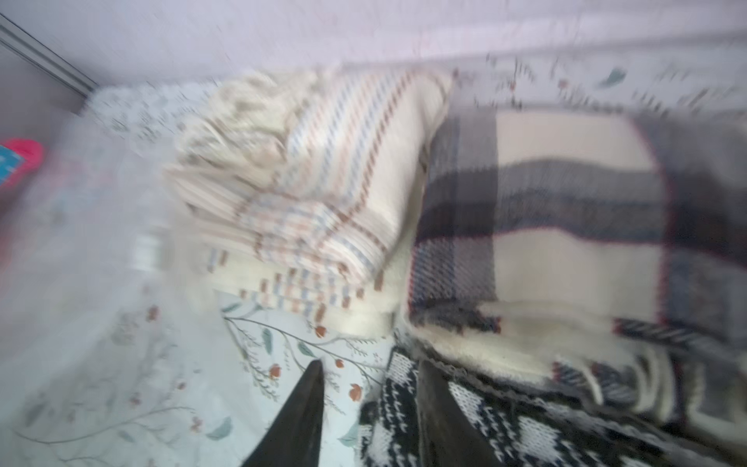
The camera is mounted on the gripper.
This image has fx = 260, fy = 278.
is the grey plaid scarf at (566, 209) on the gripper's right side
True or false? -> True.
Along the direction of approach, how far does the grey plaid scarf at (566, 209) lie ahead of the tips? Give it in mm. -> The grey plaid scarf at (566, 209) is 81mm ahead.
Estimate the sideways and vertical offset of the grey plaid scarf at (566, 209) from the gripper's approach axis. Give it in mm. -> Shift 115mm right and 29mm up.
